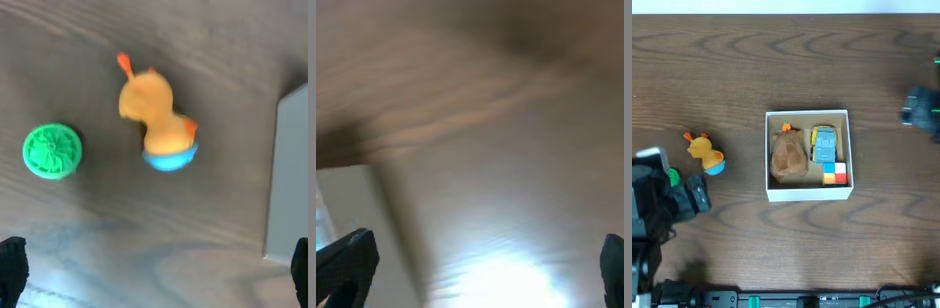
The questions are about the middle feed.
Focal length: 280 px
Along the camera's viewing axis, the point at 587,44 is 28.4 cm out.
The estimated depth of the container at 342,213 from the camera is 26.2 cm.
Checking the point at 366,293 against the point at 508,87, the one with less depth is the point at 366,293.
The container at 342,213 and the point at 366,293 sit about 18.8 cm from each other.
The point at 352,166 has a depth from the camera of 31.4 cm.
